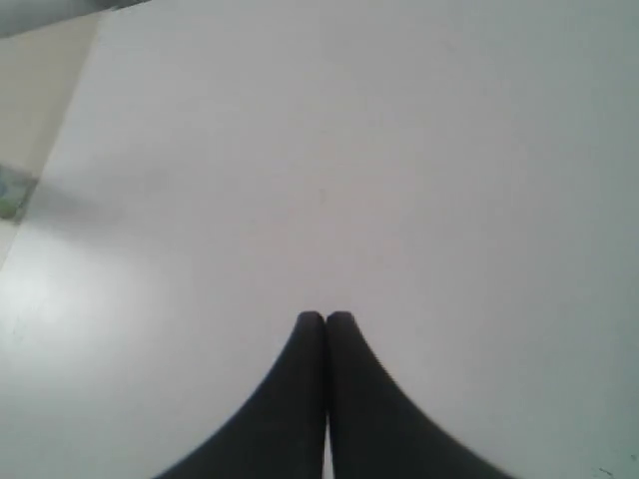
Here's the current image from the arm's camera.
The spot at (145,79) appears at a camera distance of 586 mm.
In the comparison between the spot at (158,68) and the spot at (69,288), the closer to the camera is the spot at (69,288).
The distance between the lens and the spot at (401,351) is 336 mm.
From where the picture was taken, the spot at (235,386) is about 361 mm away.
